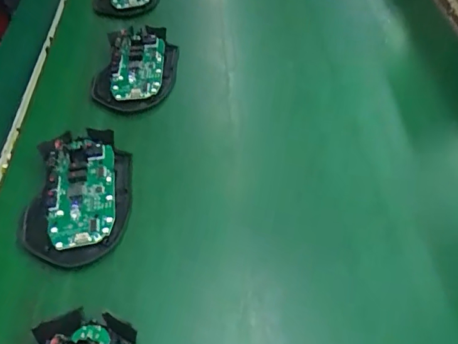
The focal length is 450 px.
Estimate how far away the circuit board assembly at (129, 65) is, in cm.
42.7
